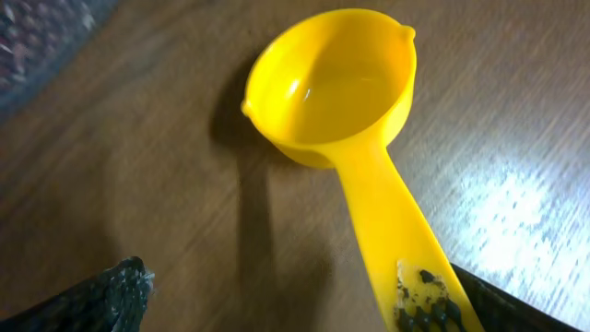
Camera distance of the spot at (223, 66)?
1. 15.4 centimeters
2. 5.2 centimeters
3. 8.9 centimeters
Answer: 1
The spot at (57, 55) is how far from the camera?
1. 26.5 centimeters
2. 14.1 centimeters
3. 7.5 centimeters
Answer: 2
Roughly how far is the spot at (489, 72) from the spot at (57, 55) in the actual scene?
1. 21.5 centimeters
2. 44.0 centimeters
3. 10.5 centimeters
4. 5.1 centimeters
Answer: 1
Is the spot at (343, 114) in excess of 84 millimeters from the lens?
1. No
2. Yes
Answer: 2
